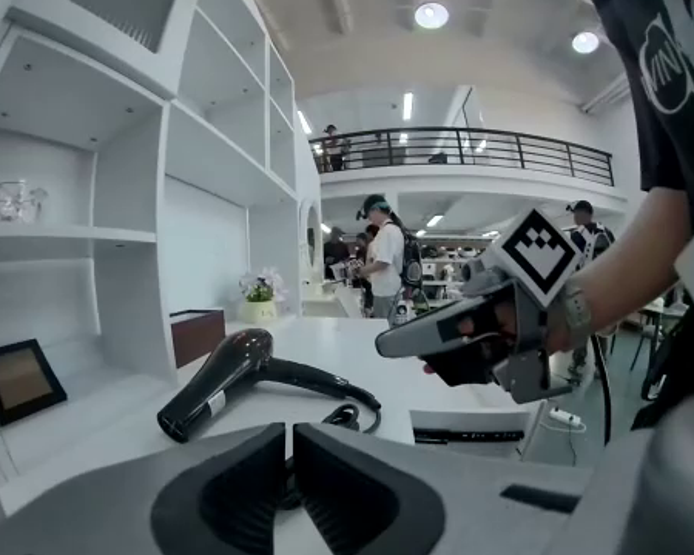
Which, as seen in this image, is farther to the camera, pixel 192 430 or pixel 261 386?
pixel 261 386

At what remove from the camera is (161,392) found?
25.8 centimetres

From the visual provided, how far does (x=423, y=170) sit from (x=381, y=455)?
4.851 meters

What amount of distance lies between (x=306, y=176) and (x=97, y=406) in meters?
2.227

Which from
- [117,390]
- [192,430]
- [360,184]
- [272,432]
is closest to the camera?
[272,432]

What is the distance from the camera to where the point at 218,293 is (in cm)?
77.7

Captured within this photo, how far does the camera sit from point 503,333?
18.6 centimetres

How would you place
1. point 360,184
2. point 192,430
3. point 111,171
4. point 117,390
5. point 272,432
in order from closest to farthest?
point 272,432, point 192,430, point 117,390, point 111,171, point 360,184

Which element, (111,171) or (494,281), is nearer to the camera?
(494,281)

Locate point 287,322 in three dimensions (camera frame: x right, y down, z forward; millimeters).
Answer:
(-223, 173, 853)

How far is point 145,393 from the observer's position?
0.801 feet

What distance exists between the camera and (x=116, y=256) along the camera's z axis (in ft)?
0.933

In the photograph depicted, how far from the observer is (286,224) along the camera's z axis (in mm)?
984

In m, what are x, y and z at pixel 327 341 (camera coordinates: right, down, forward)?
(-0.049, 0.175, 0.623)

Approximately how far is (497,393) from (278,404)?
1.633 ft

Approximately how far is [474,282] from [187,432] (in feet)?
1.037

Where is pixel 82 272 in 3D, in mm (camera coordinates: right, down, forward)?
(-521, -34, 285)

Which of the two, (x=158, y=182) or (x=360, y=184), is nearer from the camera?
(x=158, y=182)

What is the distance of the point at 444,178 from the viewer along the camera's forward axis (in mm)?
4232

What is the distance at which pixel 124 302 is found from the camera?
0.287 meters

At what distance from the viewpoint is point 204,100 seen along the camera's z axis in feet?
2.068

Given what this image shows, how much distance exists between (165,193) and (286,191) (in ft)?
1.416

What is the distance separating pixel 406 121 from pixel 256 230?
492.2cm
